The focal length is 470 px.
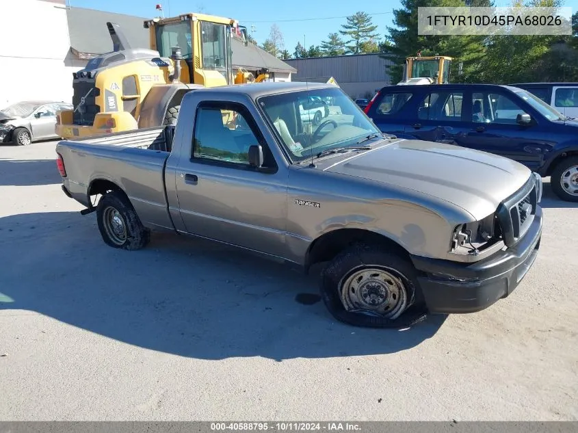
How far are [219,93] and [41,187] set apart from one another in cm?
672

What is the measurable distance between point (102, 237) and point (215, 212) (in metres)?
2.43

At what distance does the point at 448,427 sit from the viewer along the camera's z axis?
9.10 feet

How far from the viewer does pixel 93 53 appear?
23828mm

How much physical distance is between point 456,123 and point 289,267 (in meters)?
4.71

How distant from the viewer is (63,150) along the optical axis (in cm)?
605

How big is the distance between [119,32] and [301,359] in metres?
11.3

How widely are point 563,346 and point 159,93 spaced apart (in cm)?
926

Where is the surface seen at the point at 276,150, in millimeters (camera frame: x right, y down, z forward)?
(-105, -565, 4035)

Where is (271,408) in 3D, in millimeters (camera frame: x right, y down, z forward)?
(-108, 1213, 2994)

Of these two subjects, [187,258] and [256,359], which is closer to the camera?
[256,359]

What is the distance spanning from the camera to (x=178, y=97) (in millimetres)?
10703

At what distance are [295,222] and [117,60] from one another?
876cm

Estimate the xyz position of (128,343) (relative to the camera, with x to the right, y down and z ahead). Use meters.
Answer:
(-1.28, 1.01, 3.80)

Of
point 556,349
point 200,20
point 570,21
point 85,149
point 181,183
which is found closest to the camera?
point 556,349

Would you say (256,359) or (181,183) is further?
(181,183)

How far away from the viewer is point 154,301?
4.49 meters

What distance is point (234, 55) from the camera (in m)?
30.8

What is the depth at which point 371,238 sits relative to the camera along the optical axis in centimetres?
375

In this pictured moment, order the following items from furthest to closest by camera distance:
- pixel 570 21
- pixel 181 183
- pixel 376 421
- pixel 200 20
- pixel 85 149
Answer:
pixel 570 21, pixel 200 20, pixel 85 149, pixel 181 183, pixel 376 421

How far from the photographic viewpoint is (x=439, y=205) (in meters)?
3.22

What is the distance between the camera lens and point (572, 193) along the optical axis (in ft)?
24.8
